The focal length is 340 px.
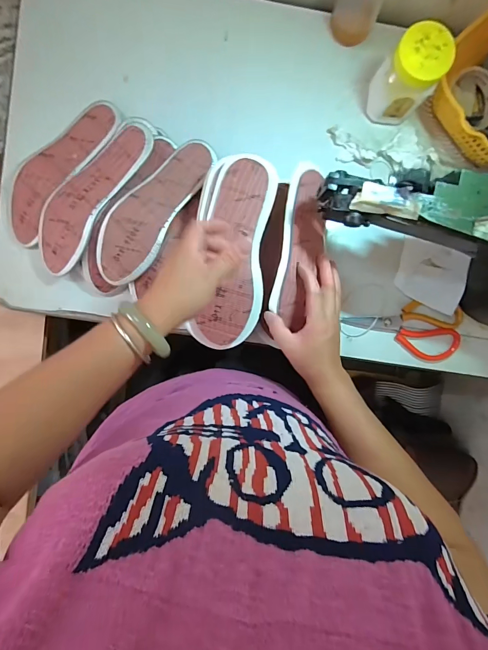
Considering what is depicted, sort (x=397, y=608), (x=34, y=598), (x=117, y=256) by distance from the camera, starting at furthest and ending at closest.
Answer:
(x=117, y=256) → (x=397, y=608) → (x=34, y=598)

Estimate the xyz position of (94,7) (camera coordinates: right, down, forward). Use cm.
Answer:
(-22.4, -47.5, 51.3)

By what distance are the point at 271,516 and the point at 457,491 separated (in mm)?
1181

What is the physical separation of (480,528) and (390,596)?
114.8 centimetres

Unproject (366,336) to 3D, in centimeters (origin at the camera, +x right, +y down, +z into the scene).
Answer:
(20.0, 1.8, 56.3)

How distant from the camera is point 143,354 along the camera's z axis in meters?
0.34

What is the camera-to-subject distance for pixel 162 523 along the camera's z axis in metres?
0.17

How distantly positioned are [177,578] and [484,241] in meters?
0.43

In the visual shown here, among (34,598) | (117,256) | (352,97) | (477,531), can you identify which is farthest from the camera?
(477,531)

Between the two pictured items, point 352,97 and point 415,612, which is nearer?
point 415,612

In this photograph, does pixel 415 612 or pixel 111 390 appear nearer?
pixel 415 612

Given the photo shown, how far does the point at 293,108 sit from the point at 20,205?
1.462 feet

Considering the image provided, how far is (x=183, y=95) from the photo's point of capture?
21.51 inches

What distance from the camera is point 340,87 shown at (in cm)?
55.0

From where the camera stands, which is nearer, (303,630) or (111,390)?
(303,630)

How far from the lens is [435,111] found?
1.796 feet

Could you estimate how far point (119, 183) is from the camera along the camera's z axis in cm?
48.8

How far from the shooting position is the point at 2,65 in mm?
534

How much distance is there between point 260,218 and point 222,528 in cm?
37.8

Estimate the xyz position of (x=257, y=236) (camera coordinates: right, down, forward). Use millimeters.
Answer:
(18, -117, 455)

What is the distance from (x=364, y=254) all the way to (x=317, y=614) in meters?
0.50

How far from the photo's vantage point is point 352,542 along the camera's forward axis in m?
0.19

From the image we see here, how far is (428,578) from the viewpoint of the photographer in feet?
0.59
